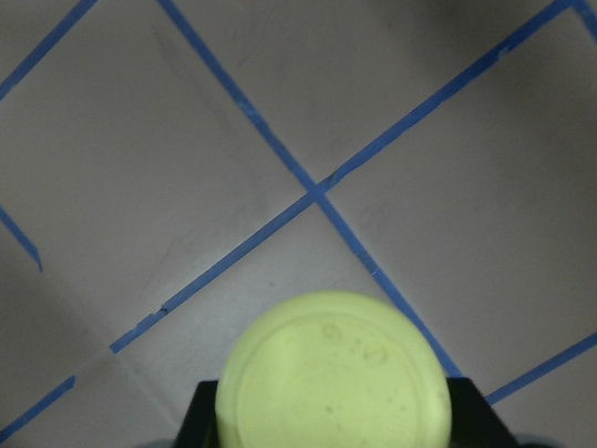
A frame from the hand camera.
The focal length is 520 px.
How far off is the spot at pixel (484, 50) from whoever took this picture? 39 cm
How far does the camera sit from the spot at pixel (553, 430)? 46 cm
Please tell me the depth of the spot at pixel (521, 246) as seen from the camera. 42 cm
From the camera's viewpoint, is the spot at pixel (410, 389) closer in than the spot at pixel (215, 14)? yep
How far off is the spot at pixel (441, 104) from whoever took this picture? 40 cm
